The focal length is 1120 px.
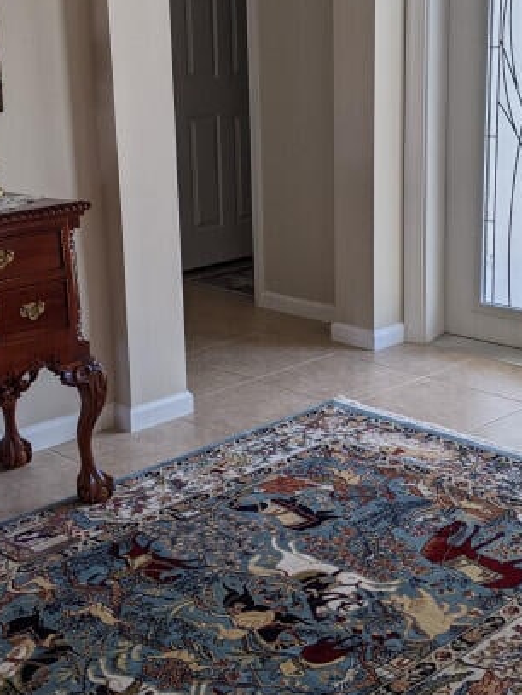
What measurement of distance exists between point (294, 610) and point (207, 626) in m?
0.21

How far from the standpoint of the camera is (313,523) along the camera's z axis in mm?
3074

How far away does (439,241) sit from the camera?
4622mm

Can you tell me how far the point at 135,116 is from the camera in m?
3.60

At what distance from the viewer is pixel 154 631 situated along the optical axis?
8.46 feet

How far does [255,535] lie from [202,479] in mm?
421

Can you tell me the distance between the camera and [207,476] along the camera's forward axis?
11.2ft

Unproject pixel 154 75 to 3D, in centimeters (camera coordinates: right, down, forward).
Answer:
(-35, -89, 362)

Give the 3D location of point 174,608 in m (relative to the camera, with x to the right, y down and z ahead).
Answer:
(-0.20, 0.61, 2.67)

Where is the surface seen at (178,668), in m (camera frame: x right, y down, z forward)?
(-0.18, 0.68, 2.44)

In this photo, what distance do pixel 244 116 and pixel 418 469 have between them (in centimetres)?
335

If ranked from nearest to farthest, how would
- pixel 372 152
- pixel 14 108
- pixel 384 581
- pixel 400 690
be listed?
1. pixel 400 690
2. pixel 384 581
3. pixel 14 108
4. pixel 372 152

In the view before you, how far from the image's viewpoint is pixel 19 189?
346cm

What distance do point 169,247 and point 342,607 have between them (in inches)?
61.3

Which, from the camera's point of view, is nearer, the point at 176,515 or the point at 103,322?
the point at 176,515

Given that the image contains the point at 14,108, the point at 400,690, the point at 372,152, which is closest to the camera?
the point at 400,690

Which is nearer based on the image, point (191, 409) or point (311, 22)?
point (191, 409)

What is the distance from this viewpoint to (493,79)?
4.29 metres

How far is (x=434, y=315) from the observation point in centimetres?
469

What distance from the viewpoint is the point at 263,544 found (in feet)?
9.73

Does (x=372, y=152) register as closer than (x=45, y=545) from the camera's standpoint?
No

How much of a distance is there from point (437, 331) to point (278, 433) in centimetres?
126

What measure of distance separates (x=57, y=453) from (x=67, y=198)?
2.71 ft
